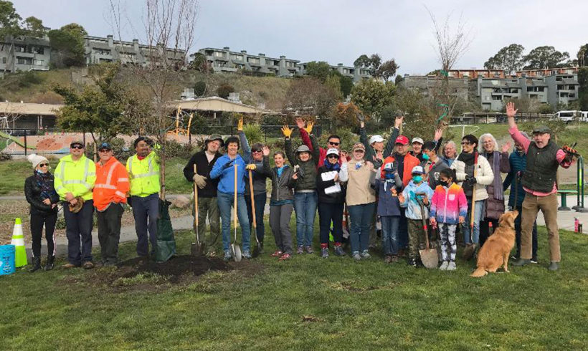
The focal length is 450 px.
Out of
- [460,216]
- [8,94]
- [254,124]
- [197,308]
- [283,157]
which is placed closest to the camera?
[197,308]

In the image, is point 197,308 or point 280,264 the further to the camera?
point 280,264

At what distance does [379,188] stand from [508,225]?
1868 millimetres

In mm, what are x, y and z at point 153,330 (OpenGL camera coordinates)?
(-1372, -1511, -4375)

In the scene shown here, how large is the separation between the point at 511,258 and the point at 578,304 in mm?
2106

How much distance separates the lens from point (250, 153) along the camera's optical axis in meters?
7.64

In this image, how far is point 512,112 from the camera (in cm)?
683

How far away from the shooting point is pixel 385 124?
40531mm

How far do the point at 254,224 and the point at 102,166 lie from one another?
2.59 metres

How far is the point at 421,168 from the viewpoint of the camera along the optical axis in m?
6.65

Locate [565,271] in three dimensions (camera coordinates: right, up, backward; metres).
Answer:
(3.86, -1.36, -6.39)

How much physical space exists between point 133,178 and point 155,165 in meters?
0.39

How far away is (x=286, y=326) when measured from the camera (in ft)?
14.4

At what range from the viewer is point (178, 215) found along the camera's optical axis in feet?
41.2

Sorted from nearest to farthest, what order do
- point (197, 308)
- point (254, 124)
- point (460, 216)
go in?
point (197, 308) → point (460, 216) → point (254, 124)

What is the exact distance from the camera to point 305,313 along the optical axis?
479 cm

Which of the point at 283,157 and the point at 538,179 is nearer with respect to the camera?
the point at 538,179

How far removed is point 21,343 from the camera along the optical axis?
4199 mm

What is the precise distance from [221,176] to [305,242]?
1824 mm

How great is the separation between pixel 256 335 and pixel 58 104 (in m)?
57.9

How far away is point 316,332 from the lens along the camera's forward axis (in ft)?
13.9

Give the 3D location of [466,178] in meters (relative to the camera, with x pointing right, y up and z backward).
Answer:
(2.55, -0.04, -6.64)

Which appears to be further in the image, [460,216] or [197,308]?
[460,216]
